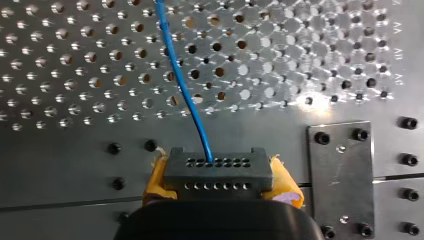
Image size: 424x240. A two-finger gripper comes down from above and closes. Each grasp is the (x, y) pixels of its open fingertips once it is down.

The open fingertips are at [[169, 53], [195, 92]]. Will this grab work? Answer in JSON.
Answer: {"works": false, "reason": "finger_hits_object"}

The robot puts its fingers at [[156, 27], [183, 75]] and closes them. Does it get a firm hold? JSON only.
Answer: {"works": false, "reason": "finger_hits_object"}

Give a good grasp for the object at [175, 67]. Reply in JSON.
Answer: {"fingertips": [[153, 27], [210, 117]]}

